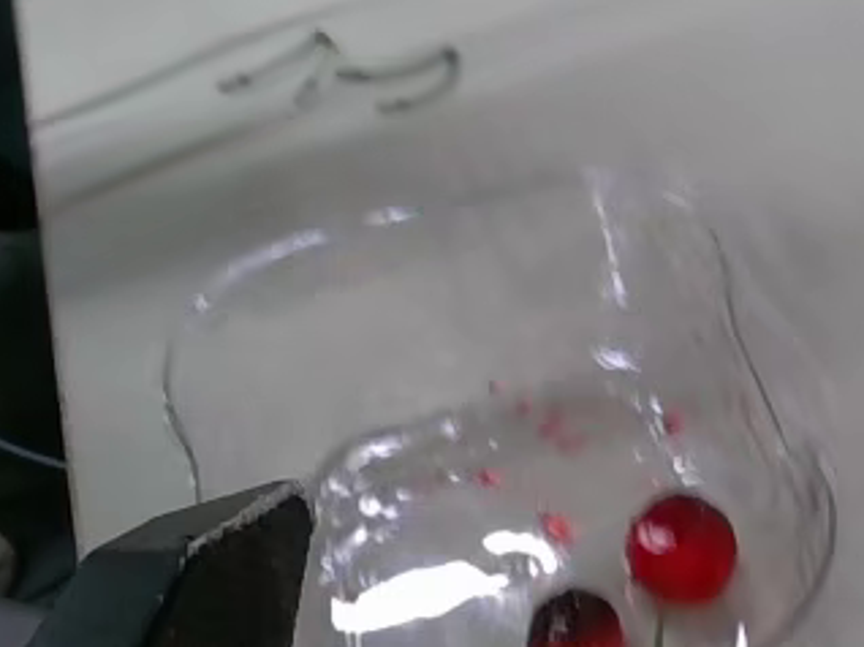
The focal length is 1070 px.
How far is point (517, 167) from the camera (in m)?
0.408
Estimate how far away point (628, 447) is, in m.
0.331
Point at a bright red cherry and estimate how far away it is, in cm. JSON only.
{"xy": [680, 553], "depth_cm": 28.6}
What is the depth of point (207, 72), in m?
0.469
